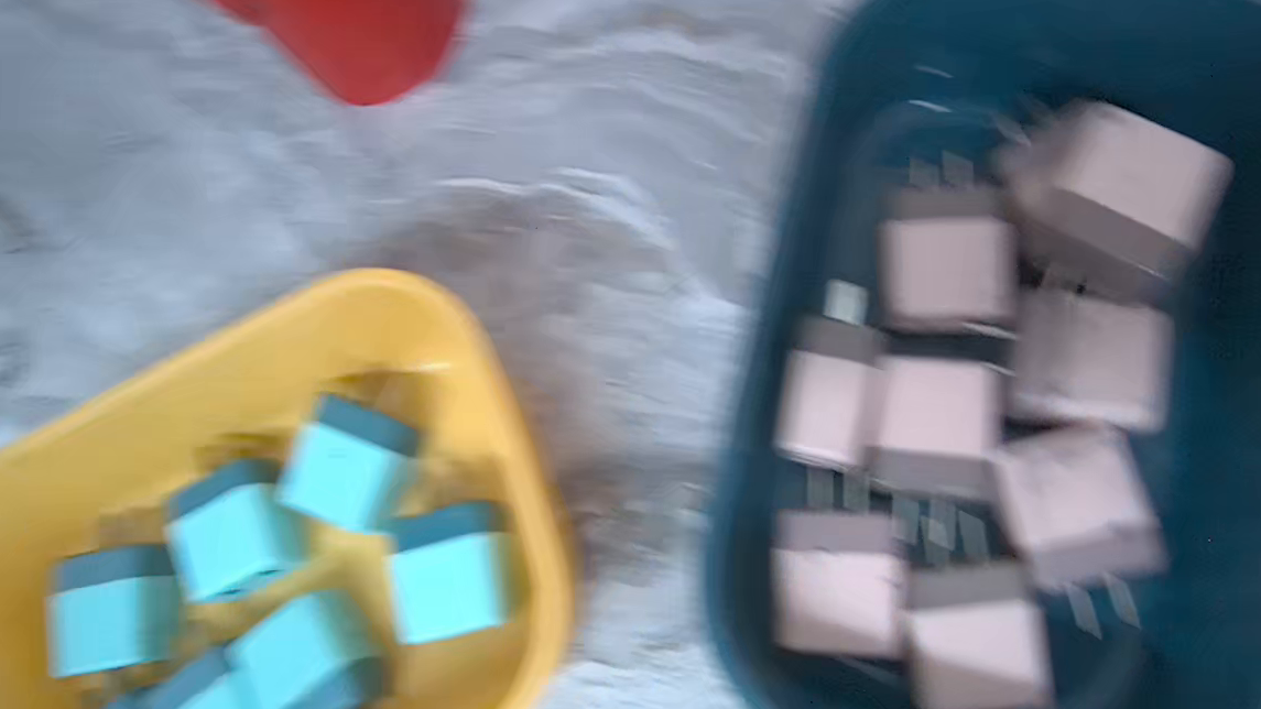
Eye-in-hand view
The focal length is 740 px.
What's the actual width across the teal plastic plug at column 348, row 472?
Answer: 44 mm
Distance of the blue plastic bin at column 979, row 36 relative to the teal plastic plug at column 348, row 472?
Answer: 282 mm
